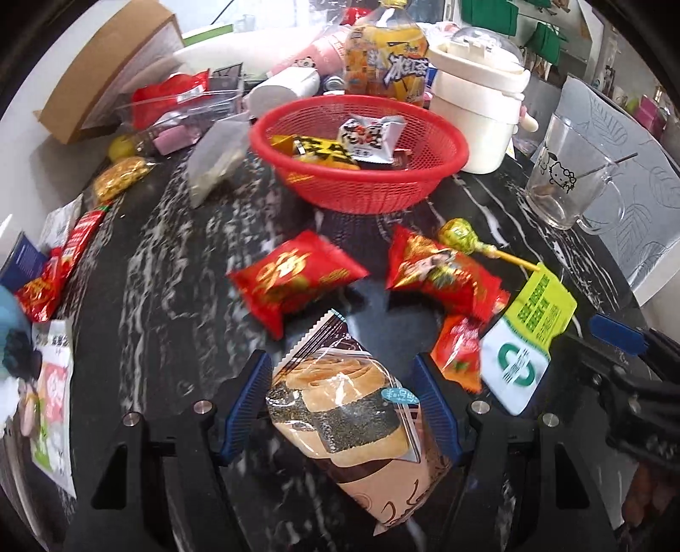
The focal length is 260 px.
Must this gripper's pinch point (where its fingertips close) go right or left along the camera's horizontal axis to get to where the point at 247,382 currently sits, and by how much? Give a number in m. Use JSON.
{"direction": "left", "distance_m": 0.034}

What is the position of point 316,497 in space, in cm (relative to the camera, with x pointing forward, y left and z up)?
(9.9, 1.1, -10.5)

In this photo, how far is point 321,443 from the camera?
0.267ft

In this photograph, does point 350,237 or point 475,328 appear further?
point 350,237

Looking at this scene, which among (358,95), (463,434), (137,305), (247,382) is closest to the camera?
(463,434)

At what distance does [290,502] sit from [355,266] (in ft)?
0.438

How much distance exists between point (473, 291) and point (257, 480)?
0.512ft

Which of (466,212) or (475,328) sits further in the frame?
(466,212)

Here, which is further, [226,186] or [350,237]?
[226,186]

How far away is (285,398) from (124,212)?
11.36 inches

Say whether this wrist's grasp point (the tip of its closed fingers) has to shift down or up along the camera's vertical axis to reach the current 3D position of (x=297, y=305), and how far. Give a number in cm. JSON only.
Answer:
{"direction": "up", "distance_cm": 2.5}

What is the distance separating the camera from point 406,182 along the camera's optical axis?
0.137 metres

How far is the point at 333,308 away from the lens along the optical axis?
0.157m

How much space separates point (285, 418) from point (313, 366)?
2.4 centimetres

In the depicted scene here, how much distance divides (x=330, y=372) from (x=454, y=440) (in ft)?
0.182

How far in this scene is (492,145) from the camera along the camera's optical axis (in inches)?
7.92

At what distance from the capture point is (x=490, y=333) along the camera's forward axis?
13.9 centimetres

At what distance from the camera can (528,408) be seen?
11.8cm

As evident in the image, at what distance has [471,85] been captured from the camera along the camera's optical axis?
5.92 inches

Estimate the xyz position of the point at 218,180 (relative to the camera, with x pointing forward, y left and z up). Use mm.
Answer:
(208, 111, 98)

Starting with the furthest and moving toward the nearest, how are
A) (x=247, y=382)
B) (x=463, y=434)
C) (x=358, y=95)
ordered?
(x=358, y=95)
(x=247, y=382)
(x=463, y=434)

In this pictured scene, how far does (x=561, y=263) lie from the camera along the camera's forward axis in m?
0.181

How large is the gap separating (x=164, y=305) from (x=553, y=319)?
279 millimetres

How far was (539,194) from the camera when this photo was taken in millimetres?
198

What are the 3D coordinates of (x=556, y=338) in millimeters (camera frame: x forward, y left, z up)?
(132, -152, -35)

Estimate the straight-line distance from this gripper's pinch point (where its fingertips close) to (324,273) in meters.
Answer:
0.043

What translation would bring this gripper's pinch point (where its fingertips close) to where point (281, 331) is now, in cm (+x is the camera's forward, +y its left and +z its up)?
(0.3, 3.0, 1.2)
